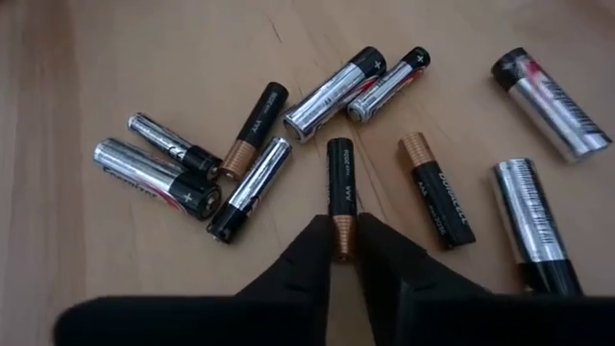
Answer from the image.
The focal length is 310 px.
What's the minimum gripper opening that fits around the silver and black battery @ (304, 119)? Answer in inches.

0.5 inches

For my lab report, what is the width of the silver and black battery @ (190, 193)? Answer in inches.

0.5 inches

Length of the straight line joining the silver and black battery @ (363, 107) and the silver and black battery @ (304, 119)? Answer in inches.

1.0 inches

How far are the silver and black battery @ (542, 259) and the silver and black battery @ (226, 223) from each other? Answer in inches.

3.9 inches

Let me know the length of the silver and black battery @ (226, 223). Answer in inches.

1.7 inches

